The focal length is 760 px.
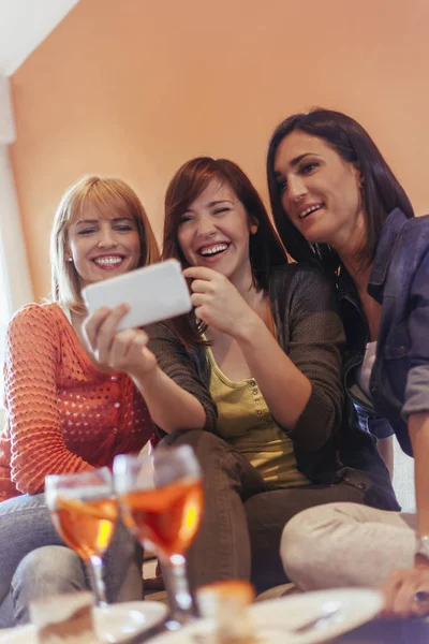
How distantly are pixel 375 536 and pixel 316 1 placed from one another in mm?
2055

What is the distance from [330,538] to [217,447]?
27 cm

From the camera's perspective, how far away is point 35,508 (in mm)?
1336

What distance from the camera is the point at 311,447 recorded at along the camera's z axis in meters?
1.33

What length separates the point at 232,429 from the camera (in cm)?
146

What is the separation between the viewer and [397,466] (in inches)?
69.2

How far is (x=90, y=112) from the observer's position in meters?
3.34

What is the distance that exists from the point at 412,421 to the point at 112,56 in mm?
2580

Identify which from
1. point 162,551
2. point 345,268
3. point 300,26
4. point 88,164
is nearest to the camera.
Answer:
point 162,551

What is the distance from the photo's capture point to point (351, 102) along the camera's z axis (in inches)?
97.8

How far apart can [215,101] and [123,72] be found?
1.80ft

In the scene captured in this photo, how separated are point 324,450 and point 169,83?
2079mm

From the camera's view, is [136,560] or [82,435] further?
[82,435]

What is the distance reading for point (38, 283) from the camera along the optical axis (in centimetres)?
360

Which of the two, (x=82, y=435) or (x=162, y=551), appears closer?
(x=162, y=551)

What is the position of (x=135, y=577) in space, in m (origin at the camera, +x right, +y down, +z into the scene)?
(-0.12, 0.40, 1.19)

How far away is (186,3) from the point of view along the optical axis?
116 inches

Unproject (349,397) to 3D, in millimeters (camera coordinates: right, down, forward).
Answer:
(255, 143, 1437)

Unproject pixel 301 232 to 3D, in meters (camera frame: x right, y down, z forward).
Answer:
(0.18, -0.18, 1.52)

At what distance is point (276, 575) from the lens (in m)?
1.25

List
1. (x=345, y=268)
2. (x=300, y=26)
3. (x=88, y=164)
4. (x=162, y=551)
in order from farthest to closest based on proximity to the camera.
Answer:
(x=88, y=164) > (x=300, y=26) > (x=345, y=268) > (x=162, y=551)

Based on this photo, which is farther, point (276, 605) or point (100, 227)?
point (100, 227)

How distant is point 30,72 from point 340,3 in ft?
5.38
